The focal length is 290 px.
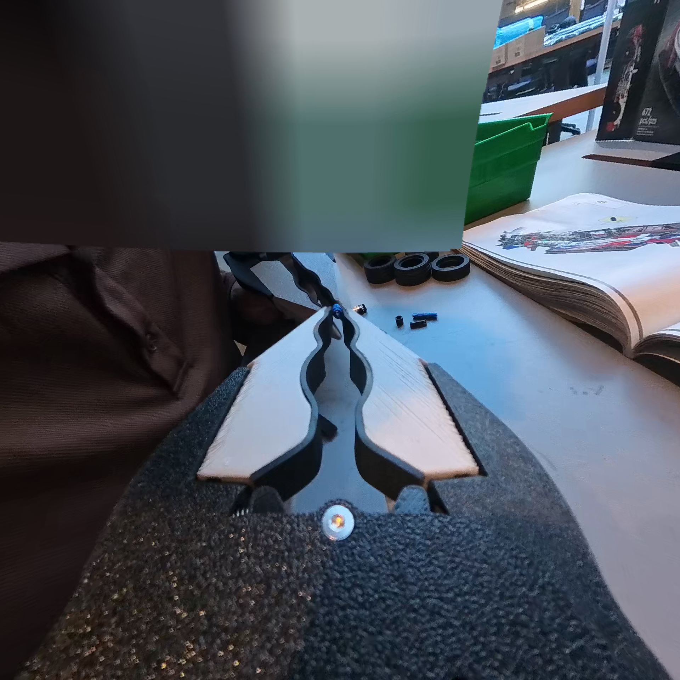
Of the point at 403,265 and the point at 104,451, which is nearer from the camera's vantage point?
the point at 104,451

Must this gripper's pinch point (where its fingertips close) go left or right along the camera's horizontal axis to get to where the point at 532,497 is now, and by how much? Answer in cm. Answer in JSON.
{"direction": "right", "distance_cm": 4.1}

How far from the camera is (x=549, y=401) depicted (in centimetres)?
18.4

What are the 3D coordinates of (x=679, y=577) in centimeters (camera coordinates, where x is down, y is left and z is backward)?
(9.4, -13.5, -11.3)

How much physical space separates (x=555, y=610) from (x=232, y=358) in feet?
1.017

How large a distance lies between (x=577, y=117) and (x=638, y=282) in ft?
2.268

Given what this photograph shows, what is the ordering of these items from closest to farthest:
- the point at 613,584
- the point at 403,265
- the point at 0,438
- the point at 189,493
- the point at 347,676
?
the point at 347,676
the point at 189,493
the point at 613,584
the point at 0,438
the point at 403,265

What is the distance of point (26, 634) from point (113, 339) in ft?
0.615

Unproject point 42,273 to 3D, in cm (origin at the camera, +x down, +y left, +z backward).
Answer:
(-4.2, 18.6, -17.8)

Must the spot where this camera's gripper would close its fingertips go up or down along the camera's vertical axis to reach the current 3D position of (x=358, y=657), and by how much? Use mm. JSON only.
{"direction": "down", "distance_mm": 56}

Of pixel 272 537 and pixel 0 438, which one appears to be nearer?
pixel 272 537

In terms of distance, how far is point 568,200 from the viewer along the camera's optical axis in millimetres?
388

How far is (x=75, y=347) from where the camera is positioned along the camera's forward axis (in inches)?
7.35

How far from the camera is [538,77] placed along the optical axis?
273.1cm

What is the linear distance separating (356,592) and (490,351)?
0.224m

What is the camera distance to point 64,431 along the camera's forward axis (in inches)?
6.95

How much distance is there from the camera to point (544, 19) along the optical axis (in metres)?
2.709

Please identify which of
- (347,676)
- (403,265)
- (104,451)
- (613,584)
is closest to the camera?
(347,676)

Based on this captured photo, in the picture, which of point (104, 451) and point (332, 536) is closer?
point (332, 536)

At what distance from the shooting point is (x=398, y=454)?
0.068 meters

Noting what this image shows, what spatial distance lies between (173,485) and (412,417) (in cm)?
5.9

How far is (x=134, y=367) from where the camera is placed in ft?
0.723

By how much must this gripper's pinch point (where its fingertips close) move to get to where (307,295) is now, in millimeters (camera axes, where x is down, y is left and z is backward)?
(-22, 25, -77)

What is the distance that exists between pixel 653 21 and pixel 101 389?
0.832 metres

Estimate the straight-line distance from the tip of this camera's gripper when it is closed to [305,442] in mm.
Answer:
92

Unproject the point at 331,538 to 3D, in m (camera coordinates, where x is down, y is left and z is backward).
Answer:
(0.035, 0.001, -0.050)

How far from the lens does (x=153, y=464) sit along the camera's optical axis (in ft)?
0.214
